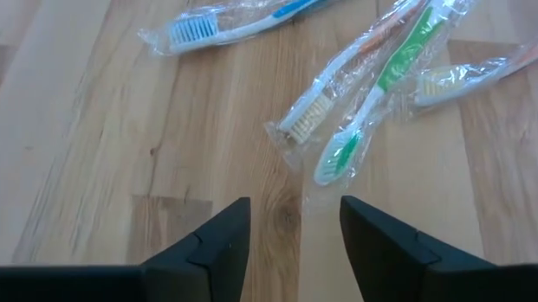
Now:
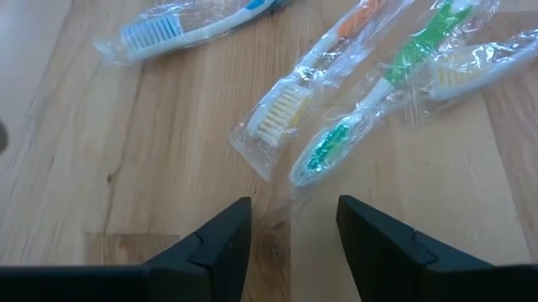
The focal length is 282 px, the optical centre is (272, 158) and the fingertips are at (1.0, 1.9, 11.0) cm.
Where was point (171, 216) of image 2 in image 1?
[205, 186]
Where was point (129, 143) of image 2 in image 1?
[169, 123]
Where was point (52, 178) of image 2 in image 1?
[101, 148]
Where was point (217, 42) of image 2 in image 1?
[246, 42]
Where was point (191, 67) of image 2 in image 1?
[223, 61]
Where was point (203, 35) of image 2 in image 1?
[235, 35]
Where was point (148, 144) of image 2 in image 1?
[185, 126]
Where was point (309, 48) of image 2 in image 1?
[327, 59]
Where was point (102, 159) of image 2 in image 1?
[145, 135]
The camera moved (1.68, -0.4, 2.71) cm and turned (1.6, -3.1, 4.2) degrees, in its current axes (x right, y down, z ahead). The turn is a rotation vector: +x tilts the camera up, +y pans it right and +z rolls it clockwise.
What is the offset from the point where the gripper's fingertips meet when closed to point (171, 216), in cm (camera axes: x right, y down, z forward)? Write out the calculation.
Match in image 1: (205, 186)
Lens distortion: small
Without the rotation = (205, 186) rotated by (-1.6, 3.1, -4.2) degrees = (223, 198)
Shift in x = 223 - 171 = 52 px
Pixels from centre = 223 - 272 = -49 px
Depth = (focal length · move right - pixels from centre · move ahead) / shift = (282 · 1.68 - (-49) · 2.71) / 52 = (473.76 - (-132.79)) / 52 = 606.55 / 52 = 11.7 cm
Right of the camera = (x - centre x) · depth / focal length = (171 - 272) · 11.7 / 282 = -4.2 cm
Down from the camera = (y - centre y) · depth / focal length = (216 - 158) · 11.7 / 282 = 2.4 cm
Offset = (right, down, depth) - fingertips = (-4.2, 2.4, 11.7) - (1.0, 1.9, 11.0) = (-5.2, 0.5, 0.7) cm
Would the fingertips close on that exact spot? no
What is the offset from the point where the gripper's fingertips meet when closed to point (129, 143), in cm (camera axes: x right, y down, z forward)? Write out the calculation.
Match in image 1: (169, 123)
Lens distortion: small
Without the rotation = (169, 123) rotated by (-1.6, 3.1, -4.2) degrees = (184, 138)
Shift in x = 184 - 129 = 55 px
Pixels from centre = 184 - 272 = -88 px
Depth = (focal length · move right - pixels from centre · move ahead) / shift = (282 · 1.68 - (-88) · 2.71) / 55 = (473.76 - (-238.48)) / 55 = 712.24 / 55 = 12.9 cm
Right of the camera = (x - centre x) · depth / focal length = (129 - 272) · 12.9 / 282 = -6.5 cm
Down from the camera = (y - centre y) · depth / focal length = (143 - 158) · 12.9 / 282 = -0.7 cm
Offset = (right, down, depth) - fingertips = (-6.5, -0.7, 12.9) - (1.0, 1.9, 11.0) = (-7.5, -2.6, 1.9) cm
Would the fingertips close on that exact spot? no
